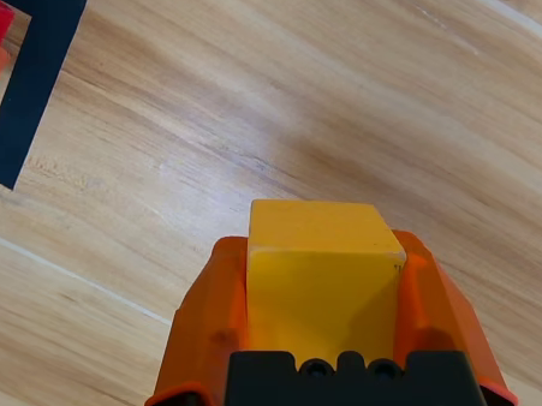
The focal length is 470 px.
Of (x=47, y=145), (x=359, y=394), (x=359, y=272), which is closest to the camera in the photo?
(x=359, y=394)

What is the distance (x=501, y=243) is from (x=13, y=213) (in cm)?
25.3

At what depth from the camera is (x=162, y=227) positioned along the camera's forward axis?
0.806ft

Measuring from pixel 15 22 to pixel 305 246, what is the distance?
190 millimetres

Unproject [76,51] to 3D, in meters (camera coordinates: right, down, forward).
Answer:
(-0.091, -0.071, 0.227)

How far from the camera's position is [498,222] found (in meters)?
0.233

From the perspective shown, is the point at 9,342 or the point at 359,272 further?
the point at 9,342

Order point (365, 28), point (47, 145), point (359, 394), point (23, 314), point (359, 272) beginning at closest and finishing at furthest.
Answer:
1. point (359, 394)
2. point (359, 272)
3. point (365, 28)
4. point (47, 145)
5. point (23, 314)

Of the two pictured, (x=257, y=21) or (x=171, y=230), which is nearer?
(x=257, y=21)

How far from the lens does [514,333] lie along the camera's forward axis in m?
0.247

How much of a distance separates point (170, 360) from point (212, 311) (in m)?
0.015

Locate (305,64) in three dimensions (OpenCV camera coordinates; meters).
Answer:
(0.016, -0.064, 0.221)

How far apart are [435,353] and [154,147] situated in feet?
0.609

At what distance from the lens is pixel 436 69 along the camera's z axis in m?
0.217

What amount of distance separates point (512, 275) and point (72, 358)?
24.7 centimetres

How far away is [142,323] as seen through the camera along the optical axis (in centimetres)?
26.0

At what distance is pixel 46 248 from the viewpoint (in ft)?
0.830

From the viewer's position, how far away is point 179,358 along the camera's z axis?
9.7 centimetres

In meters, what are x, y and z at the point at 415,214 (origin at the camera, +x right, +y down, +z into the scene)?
(0.073, 0.006, 0.235)

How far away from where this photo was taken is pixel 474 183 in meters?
0.229

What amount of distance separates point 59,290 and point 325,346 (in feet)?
0.605

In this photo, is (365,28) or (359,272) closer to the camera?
(359,272)

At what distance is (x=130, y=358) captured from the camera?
267mm
